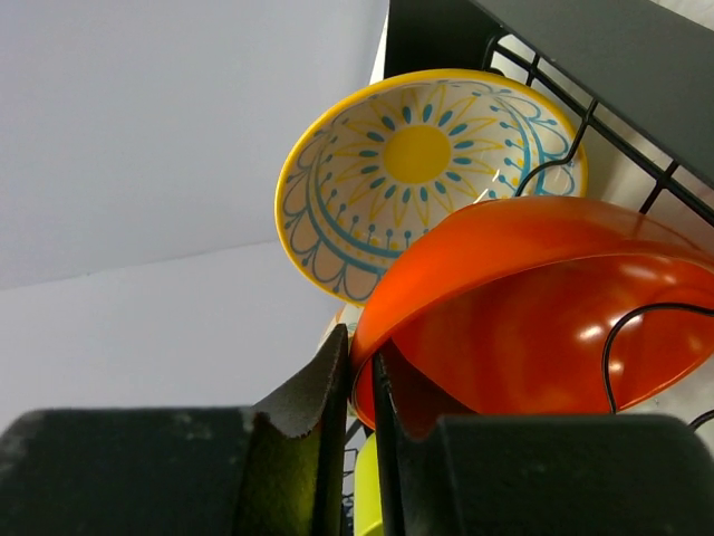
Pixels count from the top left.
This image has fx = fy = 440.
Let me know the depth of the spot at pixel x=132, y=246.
Around 61.5 cm.
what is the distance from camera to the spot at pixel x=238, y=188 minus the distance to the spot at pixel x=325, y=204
Around 35.5 cm.
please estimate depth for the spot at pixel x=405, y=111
Around 17.9 cm.
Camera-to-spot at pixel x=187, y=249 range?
Around 66.9 cm.
